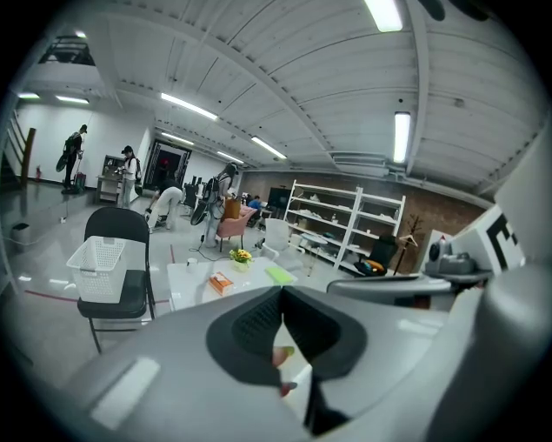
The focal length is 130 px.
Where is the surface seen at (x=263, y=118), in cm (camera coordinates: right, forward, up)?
(-29.3, 254.5, 233.6)

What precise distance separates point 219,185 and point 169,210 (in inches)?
52.47

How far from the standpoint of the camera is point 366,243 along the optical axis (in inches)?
114.51

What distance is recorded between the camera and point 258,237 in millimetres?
3766

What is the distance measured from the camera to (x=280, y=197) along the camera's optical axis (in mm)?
4712

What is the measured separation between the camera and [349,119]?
178.9 cm

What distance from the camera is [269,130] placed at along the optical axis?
3.050m

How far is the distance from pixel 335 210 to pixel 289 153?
236.2 cm

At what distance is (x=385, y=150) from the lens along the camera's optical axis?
7.017 feet

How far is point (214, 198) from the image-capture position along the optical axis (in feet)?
6.615

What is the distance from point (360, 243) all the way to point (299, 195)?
2.478 metres

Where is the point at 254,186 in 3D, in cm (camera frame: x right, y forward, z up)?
(-110.2, 647.0, 173.9)

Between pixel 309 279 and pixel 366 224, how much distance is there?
2.212 m

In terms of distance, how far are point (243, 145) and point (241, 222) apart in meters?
3.546

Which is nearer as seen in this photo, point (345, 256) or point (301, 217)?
point (345, 256)

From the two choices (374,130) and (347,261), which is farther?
(347,261)

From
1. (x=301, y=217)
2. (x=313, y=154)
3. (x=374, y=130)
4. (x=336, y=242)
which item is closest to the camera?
(x=374, y=130)

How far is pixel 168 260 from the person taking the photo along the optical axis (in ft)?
4.714

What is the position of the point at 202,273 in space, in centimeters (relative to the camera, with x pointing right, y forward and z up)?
(-53.4, 85.3, -38.3)

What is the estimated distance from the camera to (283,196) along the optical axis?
460.2 centimetres

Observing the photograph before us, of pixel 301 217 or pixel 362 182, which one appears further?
pixel 301 217

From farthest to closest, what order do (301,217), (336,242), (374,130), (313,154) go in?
1. (301,217)
2. (313,154)
3. (336,242)
4. (374,130)

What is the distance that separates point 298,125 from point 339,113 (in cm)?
100.1
